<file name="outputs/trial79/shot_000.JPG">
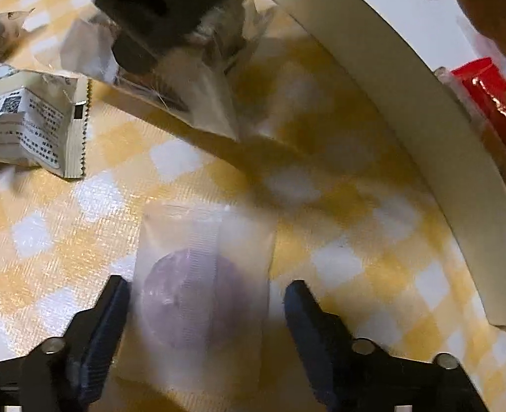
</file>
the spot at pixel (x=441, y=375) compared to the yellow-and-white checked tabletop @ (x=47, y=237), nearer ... the spot at pixel (x=441, y=375)
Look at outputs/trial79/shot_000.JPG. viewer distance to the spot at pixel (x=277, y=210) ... 0.167 m
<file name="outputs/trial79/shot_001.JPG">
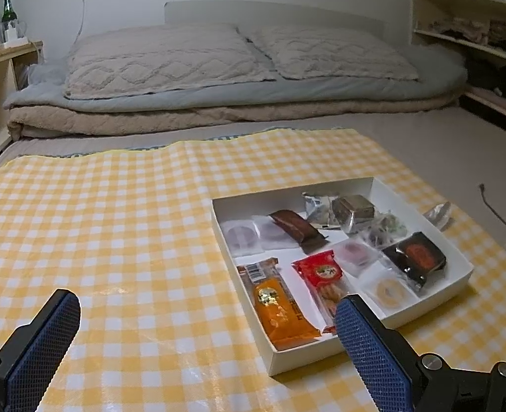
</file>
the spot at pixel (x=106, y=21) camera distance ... 1.166 m
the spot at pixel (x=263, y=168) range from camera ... 0.730 m
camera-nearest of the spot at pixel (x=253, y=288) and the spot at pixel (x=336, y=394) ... the spot at pixel (x=336, y=394)
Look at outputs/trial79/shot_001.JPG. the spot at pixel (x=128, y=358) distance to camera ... 0.323 m
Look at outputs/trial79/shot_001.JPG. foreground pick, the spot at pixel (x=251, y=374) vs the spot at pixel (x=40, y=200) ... the spot at pixel (x=251, y=374)
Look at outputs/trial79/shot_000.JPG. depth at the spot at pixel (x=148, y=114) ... 0.170 m
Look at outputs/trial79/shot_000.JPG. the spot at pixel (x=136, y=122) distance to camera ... 0.167 m
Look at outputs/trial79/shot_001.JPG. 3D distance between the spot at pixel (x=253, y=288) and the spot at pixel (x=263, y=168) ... 0.357 m
